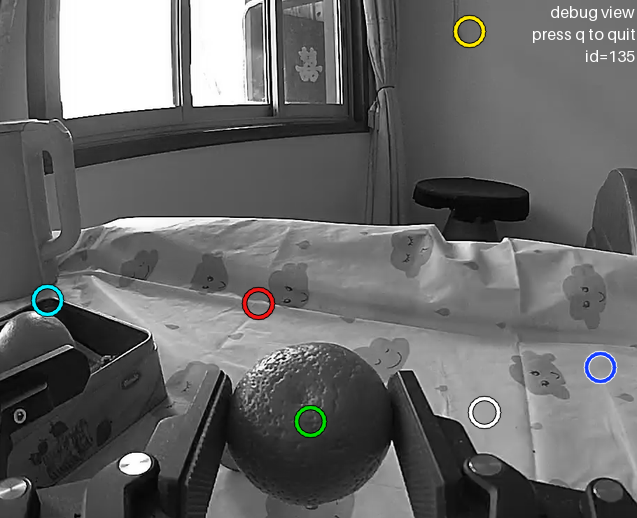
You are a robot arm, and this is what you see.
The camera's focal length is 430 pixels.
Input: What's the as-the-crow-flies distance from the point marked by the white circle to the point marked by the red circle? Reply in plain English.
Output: That's roughly 24.1 cm.
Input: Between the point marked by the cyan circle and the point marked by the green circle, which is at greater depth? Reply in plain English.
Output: The point marked by the cyan circle is the farther one.
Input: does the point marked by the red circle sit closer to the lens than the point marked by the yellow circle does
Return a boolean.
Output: true
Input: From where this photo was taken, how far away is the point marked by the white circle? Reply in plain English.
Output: 25.3 cm.
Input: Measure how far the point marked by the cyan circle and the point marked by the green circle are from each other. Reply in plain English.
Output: 32.9 cm or so.
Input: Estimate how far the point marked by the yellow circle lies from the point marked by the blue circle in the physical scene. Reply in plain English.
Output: Roughly 244.6 cm in a straight line.
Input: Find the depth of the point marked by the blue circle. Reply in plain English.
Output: Estimated at 28.8 cm.
